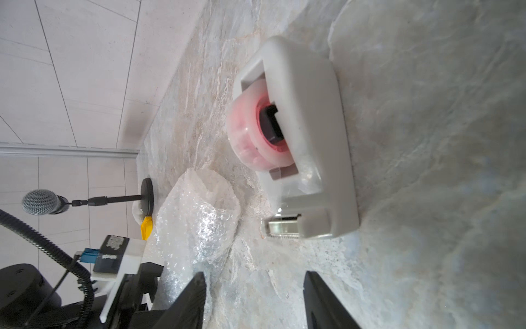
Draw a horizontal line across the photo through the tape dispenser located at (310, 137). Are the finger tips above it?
no
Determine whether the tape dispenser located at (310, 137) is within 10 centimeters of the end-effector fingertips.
yes
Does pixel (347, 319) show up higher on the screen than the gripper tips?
no
